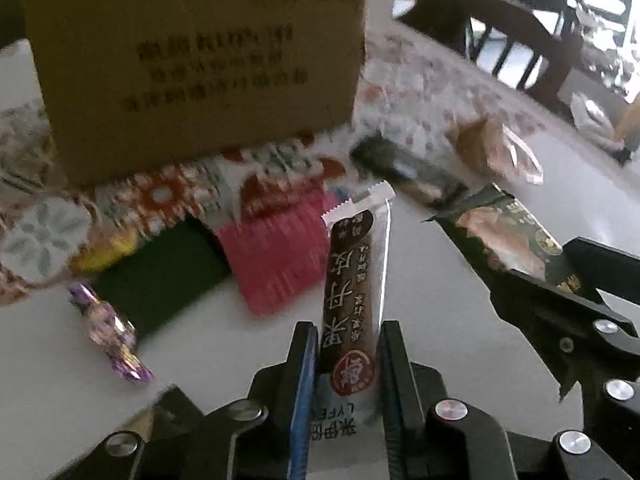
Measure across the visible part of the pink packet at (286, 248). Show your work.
True span: about 4.5 cm
Endpoints: (274, 215), (303, 293)
Span in the image = sqrt((303 - 274)^2 + (293 - 215)^2) = 83 px
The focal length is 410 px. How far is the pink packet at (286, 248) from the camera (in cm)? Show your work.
Depth = focal length * true span / span in the image = 410 * 4.5 / 83 = 22.2 cm
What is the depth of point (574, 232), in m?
0.282
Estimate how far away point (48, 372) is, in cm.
15.8
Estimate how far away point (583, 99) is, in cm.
155.7
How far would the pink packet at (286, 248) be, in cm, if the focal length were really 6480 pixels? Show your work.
Depth = focal length * true span / span in the image = 6480 * 4.5 / 83 = 351.3 cm
